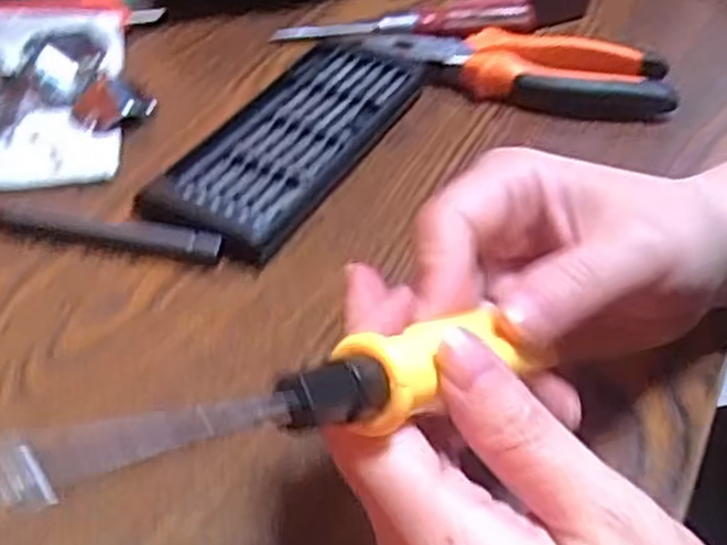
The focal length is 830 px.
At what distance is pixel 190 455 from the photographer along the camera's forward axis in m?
0.268

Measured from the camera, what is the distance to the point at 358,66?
1.379 ft

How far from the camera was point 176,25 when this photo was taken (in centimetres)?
46.4

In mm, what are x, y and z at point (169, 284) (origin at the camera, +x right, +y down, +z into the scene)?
(-76, 5, 325)

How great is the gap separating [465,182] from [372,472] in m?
0.098

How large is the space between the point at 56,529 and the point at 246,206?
0.147 m

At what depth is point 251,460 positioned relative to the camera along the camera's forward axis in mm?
268

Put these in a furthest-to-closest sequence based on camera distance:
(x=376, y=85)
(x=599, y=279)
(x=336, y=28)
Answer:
(x=336, y=28)
(x=376, y=85)
(x=599, y=279)

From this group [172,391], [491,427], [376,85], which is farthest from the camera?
[376,85]

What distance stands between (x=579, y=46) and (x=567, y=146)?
0.057 metres

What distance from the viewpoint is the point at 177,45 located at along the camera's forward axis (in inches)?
17.97

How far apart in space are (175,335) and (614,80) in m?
0.254

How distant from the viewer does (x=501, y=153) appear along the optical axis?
25.0cm

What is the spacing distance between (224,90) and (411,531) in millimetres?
313

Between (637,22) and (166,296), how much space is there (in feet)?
1.153

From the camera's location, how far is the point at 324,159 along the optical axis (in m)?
0.369

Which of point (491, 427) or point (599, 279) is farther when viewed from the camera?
point (599, 279)

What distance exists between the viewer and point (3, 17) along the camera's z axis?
42.1 cm

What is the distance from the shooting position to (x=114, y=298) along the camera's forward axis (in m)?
0.320

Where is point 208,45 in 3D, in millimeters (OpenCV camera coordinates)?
(-85, -124, 456)

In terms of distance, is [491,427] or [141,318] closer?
[491,427]

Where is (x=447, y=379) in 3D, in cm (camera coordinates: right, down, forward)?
(1.8, 2.2, 17.4)

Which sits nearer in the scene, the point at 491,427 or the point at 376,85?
the point at 491,427
